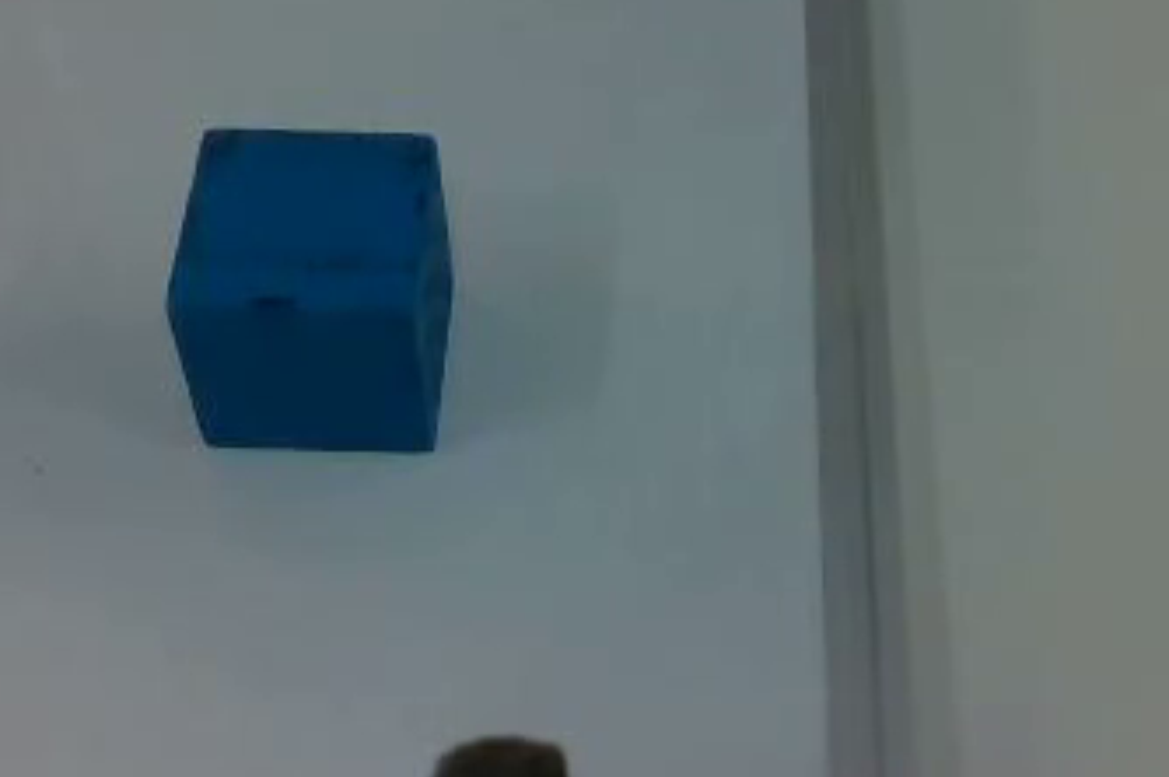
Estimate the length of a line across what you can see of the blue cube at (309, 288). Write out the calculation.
True span ≈ 6.6 cm
Opposite edges: (305, 445), (314, 134)
Apparent span = √((314 - 305)² + (445 - 134)²) = 311 px
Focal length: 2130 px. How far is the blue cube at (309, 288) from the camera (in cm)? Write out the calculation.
Depth = focal length · true span / apparent span = 2130 · 6.6 / 311 = 45.2 cm
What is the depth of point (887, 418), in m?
0.465
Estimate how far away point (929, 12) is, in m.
0.552
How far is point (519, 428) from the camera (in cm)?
46.2
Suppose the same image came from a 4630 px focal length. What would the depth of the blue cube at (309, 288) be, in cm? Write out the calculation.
Depth = focal length · true span / apparent span = 4630 · 6.6 / 311 = 98.3 cm
